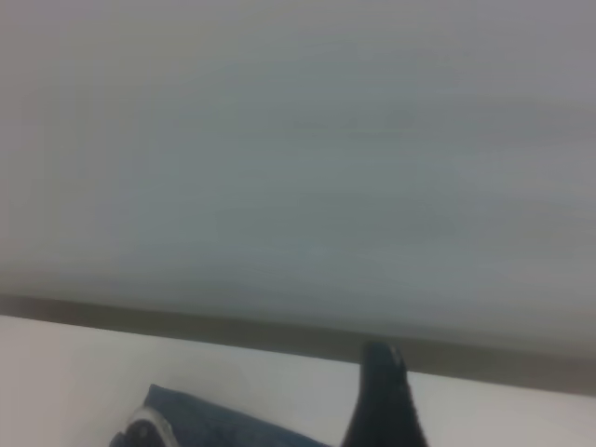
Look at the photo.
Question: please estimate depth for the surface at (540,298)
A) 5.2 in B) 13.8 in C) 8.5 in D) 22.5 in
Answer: D

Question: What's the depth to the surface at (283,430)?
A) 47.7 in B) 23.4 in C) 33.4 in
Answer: B

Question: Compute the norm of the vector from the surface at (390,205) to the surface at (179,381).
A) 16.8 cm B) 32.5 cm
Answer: B

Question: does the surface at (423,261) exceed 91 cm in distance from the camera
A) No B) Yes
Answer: A

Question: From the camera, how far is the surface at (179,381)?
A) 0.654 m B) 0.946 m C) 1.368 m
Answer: A

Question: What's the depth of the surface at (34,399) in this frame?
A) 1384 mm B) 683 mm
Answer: B

